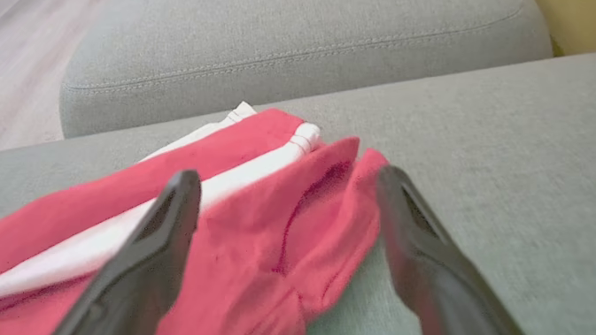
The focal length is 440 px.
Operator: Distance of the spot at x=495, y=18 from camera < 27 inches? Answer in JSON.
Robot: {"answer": true}
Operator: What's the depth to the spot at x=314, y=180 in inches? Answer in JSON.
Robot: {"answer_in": 8.3}
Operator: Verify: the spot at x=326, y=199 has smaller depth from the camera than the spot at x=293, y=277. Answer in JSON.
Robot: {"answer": false}
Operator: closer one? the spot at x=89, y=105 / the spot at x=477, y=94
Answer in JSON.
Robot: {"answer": "spot at x=477, y=94"}
